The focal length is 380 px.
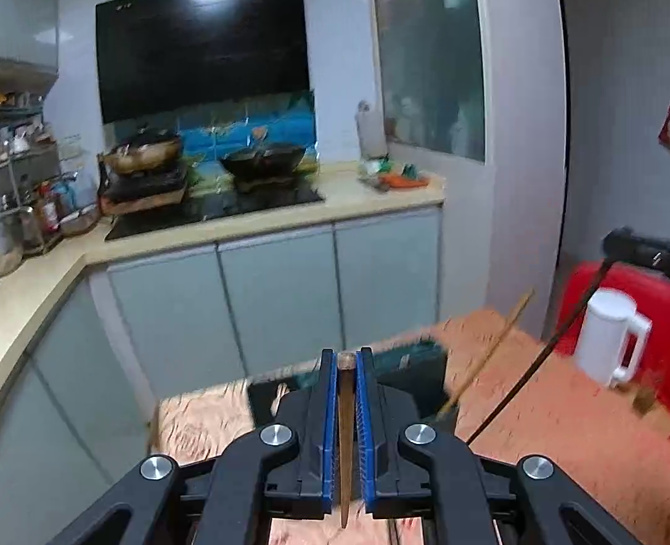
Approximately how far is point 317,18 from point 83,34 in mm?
1041

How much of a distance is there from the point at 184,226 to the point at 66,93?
36.77 inches

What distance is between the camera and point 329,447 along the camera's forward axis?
0.08 metres

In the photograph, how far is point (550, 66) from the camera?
2.852 ft

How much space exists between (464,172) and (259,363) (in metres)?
0.94

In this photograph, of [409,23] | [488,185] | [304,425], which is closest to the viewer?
[304,425]

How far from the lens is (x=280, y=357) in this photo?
52.19 inches

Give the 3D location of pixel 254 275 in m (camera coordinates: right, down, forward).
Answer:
(-0.252, 0.009, 1.178)

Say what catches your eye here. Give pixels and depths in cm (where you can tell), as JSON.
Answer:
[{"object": "dark green utensil holder", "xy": [418, 367], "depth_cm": 38.2}, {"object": "white jug", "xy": [613, 338], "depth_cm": 70.9}, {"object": "light wooden chopstick", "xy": [489, 352]}, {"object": "brown wooden chopstick", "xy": [345, 439]}]

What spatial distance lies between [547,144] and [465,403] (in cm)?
85.7

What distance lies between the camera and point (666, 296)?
27.72 inches

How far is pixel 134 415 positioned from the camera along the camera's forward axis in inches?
45.89

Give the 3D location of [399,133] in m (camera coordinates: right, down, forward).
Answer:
(0.271, -0.590, 1.524)

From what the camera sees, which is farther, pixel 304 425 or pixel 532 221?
pixel 532 221

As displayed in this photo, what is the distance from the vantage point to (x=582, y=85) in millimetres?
1752

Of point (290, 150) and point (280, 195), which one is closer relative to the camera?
point (290, 150)

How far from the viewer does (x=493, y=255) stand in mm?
1062

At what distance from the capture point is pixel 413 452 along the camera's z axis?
0.246 ft
